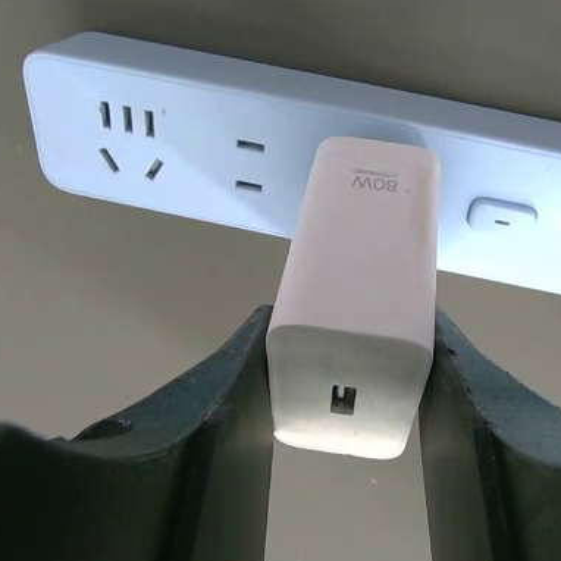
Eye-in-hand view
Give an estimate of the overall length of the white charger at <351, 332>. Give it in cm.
7.2 centimeters.
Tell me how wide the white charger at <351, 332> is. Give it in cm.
3.0 centimeters.
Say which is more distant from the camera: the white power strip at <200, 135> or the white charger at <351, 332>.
The white power strip.
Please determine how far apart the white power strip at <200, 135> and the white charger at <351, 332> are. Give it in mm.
75 millimeters.
